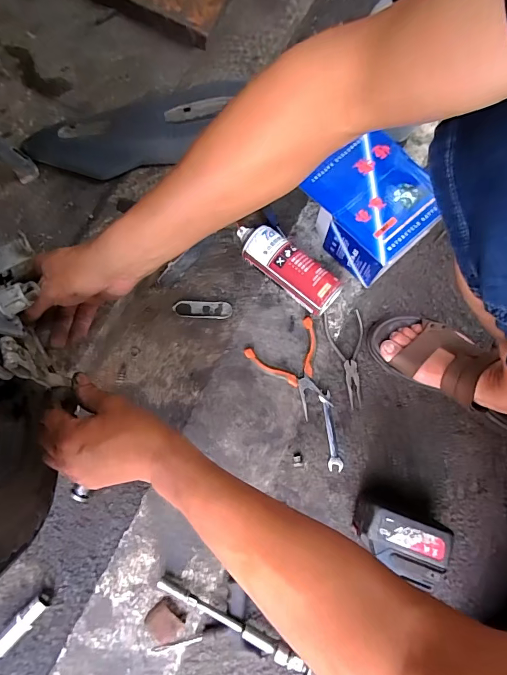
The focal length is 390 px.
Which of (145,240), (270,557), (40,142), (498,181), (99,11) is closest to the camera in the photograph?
(498,181)

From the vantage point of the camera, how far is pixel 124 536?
0.55 meters

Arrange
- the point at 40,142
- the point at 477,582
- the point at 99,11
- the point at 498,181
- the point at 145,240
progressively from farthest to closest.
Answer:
the point at 99,11 > the point at 40,142 > the point at 477,582 > the point at 145,240 > the point at 498,181

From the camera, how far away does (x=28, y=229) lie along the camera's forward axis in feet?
1.98

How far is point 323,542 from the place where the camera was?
0.919 feet

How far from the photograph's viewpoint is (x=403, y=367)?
0.57 m

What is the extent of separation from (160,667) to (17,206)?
70.2 cm

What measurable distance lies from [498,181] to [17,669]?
0.77 metres

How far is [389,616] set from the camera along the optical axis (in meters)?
0.23

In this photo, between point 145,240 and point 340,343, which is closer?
point 145,240

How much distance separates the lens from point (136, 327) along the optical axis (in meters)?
0.63

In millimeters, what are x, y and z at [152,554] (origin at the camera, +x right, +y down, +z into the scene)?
(-144, 310, 548)

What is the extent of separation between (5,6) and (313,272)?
71.8cm

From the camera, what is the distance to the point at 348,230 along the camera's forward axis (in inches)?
22.04

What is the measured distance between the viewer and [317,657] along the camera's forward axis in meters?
0.24

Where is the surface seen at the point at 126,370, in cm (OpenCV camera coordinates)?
(-20.1, 5.3, 60.7)

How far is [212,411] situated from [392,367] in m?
0.28

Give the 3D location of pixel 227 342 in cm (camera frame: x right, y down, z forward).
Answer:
(-4.1, 0.7, 62.2)

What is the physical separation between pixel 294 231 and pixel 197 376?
0.29 meters

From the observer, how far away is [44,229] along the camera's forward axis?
0.61 meters

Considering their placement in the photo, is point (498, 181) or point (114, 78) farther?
point (114, 78)

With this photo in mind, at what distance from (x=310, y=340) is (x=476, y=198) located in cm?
38.2

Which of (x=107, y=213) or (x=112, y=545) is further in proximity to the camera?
(x=107, y=213)
